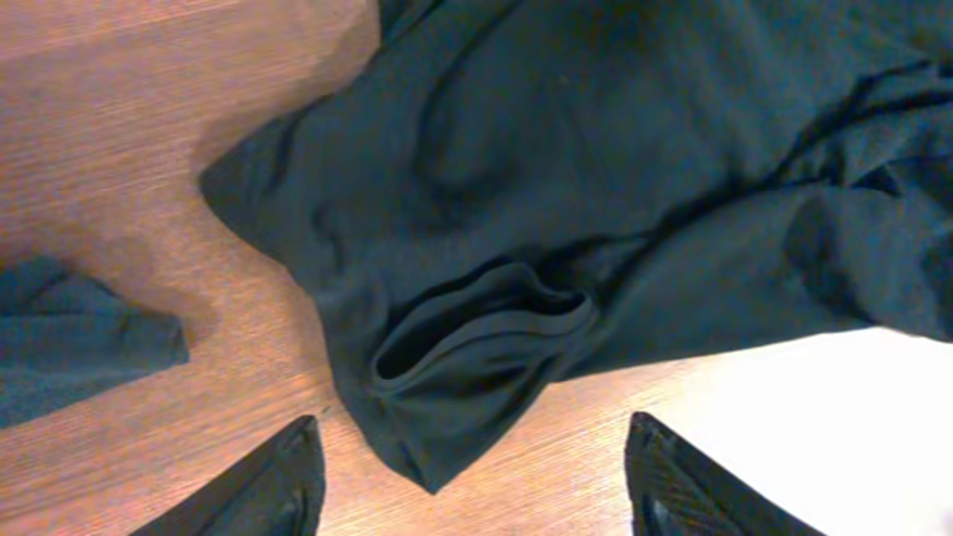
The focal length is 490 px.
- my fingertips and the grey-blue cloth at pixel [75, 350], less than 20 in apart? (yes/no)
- Yes
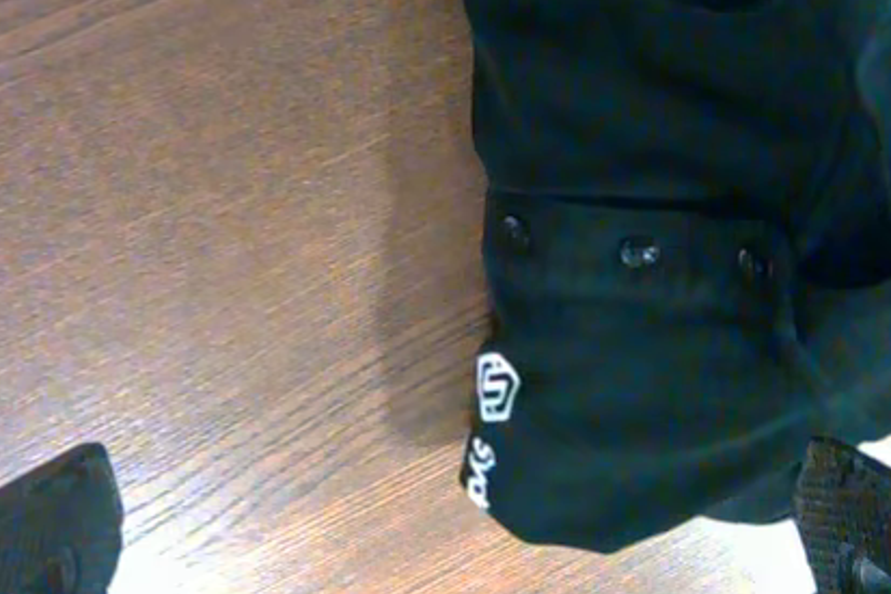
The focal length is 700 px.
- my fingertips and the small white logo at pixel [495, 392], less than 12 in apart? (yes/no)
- Yes
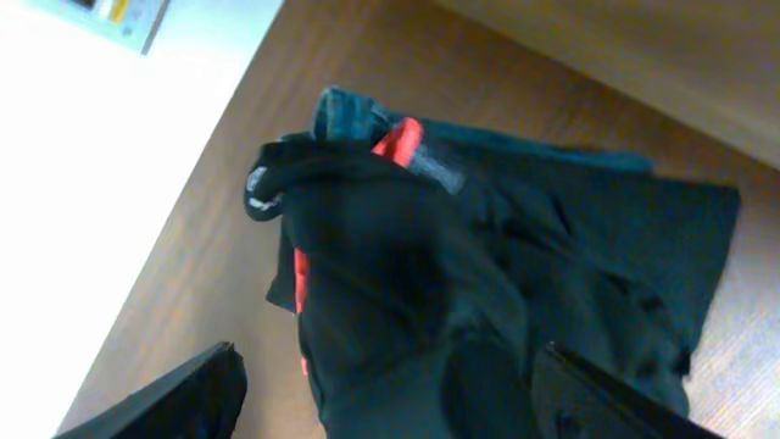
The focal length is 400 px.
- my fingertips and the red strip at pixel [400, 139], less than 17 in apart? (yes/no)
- Yes
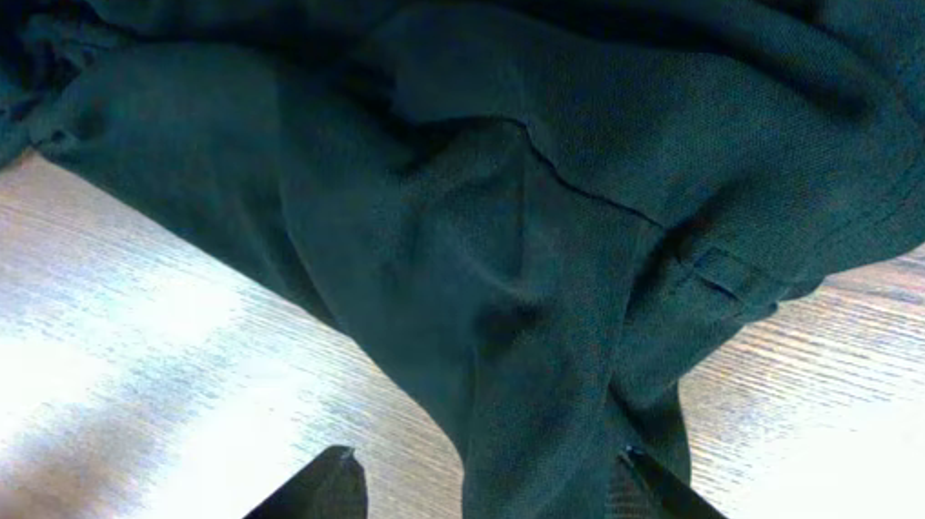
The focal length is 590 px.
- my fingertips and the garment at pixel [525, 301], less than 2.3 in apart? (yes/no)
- No
